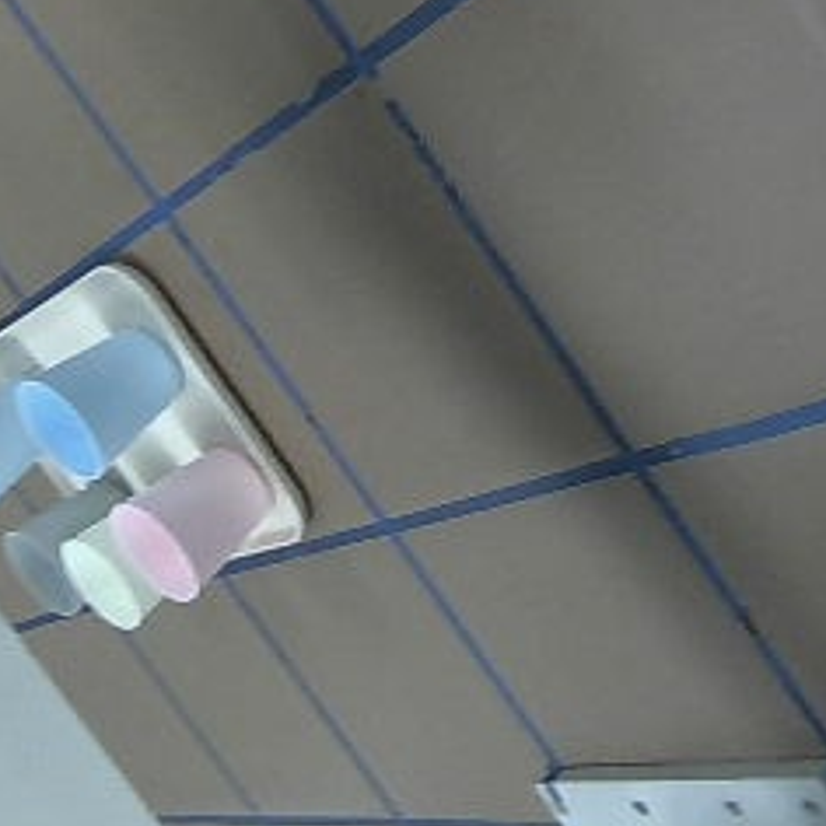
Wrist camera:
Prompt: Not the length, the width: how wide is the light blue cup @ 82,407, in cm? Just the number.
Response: 6.4

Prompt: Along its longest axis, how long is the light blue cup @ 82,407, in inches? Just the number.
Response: 4.0

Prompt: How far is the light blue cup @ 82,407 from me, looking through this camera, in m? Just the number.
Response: 1.013

